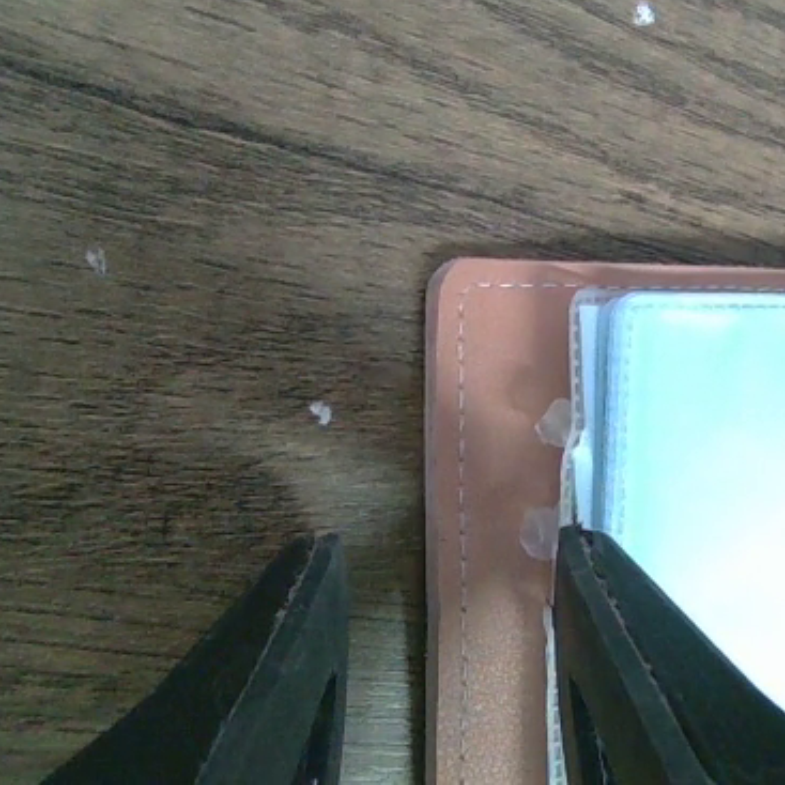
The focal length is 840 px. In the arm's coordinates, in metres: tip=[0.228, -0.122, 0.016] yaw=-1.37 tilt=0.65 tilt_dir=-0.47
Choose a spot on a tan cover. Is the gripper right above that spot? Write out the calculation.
Tan cover: pixel (497, 366)
Going straight down, the gripper lands at: (429, 569)
Error right in the image: about 0.008 m
Error up in the image: about 0.025 m
Image right, in the arm's axes = (cos(yaw), sin(yaw)) = (cos(-1.37), sin(-1.37)) = (0.199, -0.980)
Image up, in the arm's axes = (-sin(yaw), cos(yaw)) = (0.980, 0.199)
Move = error right * image right + error up * image up = 0.008 * (0.199, -0.980) + 0.025 * (0.980, 0.199) = (0.026, -0.003) m
Target = tip + move = (0.228, -0.122) + (0.026, -0.003) = (0.254, -0.125) m
Length of the move = sqrt(0.026^2 + (-0.003)^2) = 0.026 m
Lined up (within 0.02 m)? 0.026 >= 0.02, so no
